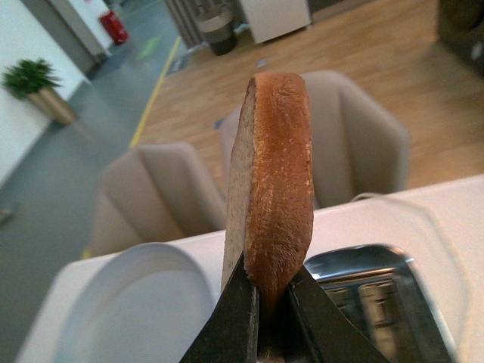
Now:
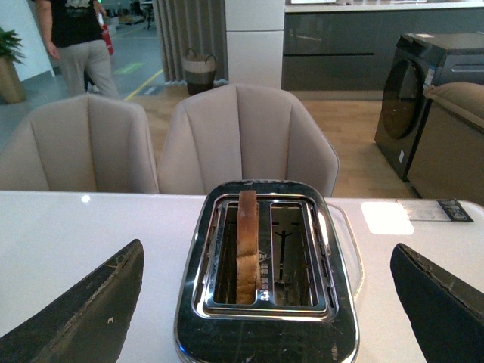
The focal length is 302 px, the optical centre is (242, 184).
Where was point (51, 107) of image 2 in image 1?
[113, 169]
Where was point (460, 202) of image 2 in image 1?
out of view
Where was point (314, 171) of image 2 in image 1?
[381, 150]
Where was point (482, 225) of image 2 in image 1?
out of view
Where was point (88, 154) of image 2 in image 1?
[158, 198]
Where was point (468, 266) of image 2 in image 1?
out of view
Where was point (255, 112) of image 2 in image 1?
hidden
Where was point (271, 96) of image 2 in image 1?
[314, 86]
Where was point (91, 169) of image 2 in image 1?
[166, 209]
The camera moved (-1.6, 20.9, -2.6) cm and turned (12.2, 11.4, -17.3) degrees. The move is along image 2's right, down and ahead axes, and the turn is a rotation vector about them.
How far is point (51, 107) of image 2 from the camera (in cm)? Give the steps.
Same point in image 1: (113, 169)
Lens distortion: small
Corrected for the turn = (113, 169) rotated by (-12.2, -11.4, 17.3) degrees = (37, 183)
Shift in y = 183 − 107 = 76 px
Pixels from centre = 183 − 184 = -1 px
Depth = (focal length × move down − pixels from centre × move ahead) / shift = (302 × 20.9 − (-1) × (-2.6)) / 76 = (6311.8 − 2.6) / 76 = 6309.2 / 76 = 83.0 cm
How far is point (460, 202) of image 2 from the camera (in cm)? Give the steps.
Same point in image 1: out of view, so can't triangulate
Depth ≈ 67.4 cm
